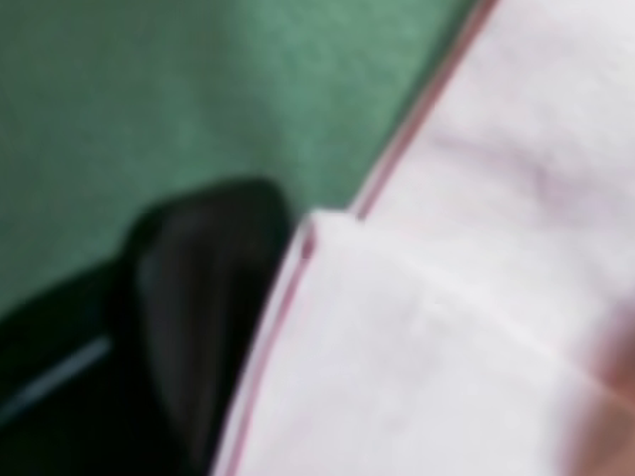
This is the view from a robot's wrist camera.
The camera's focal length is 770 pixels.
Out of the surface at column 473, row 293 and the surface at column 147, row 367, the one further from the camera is the surface at column 473, row 293.
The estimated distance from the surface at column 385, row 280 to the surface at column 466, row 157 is 2.3 centimeters.
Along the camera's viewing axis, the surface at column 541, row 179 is 12.2 centimeters out.
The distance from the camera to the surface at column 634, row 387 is 12.2 centimeters.
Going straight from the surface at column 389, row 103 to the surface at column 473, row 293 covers 3.3 centimeters.
